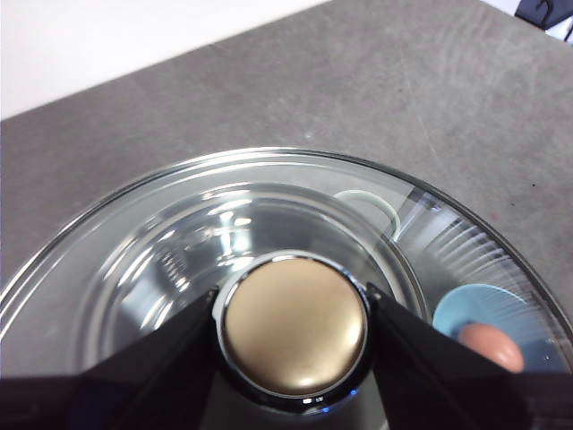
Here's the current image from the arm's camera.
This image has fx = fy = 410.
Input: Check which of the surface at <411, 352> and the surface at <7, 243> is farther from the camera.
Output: The surface at <7, 243>
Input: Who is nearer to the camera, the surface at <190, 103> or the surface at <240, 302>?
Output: The surface at <240, 302>
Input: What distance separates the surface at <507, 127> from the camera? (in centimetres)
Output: Around 60.3 cm
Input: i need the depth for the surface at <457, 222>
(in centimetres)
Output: Around 18.4 cm
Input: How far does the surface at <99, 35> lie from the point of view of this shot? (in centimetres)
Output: Around 58.1 cm
